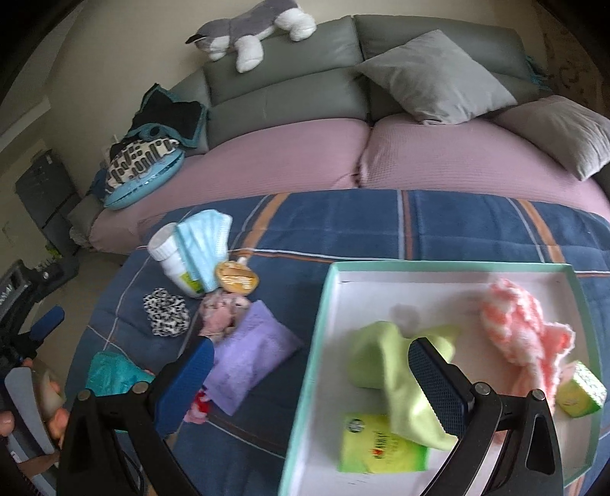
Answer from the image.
Tell me how far into the scene point column 132, row 333 sits, measured from the camera. Roughly is fine. Answer: 28 cm
Depth of point column 236, row 83 minus depth of point column 451, row 372? Roughly is fine. Answer: 72 cm
Point to a pink-covered grey sofa, then give the depth in centimeters. Answer: column 289, row 156, 54 cm
Distance from camera to the green tissue pack located at column 381, row 446: does it exceed 7 cm? Answer: Yes
Where in the image do you see a white bottle, and how far from the camera (in centimeters)? Answer: column 171, row 260, 24 cm
